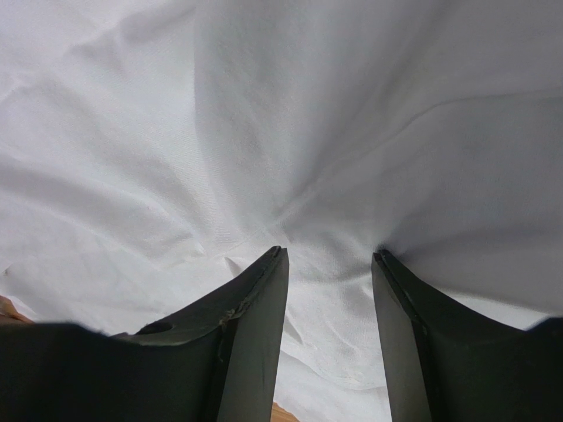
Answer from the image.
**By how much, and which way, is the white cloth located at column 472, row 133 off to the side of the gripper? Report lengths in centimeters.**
3.9 to the right

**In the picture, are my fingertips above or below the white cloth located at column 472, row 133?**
below

